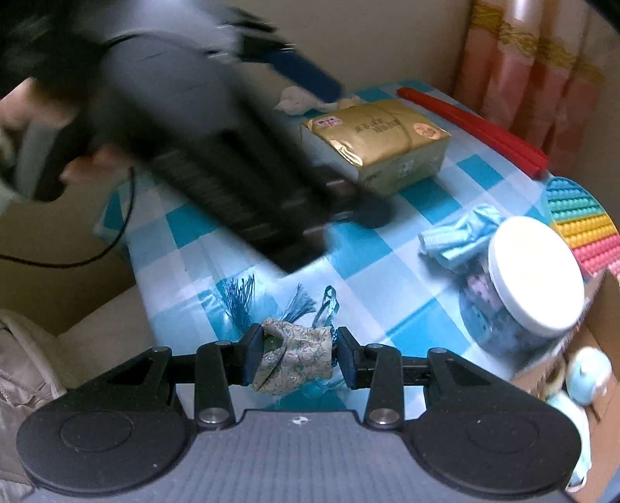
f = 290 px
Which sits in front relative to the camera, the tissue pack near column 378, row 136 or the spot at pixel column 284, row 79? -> the tissue pack near column 378, row 136
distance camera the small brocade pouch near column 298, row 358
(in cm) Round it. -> roughly 13 cm
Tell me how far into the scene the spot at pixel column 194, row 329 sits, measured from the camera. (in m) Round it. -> roughly 0.22 m
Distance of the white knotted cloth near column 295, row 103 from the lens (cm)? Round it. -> roughly 36 cm
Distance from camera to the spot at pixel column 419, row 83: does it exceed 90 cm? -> nope
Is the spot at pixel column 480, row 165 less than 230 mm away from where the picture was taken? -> nope
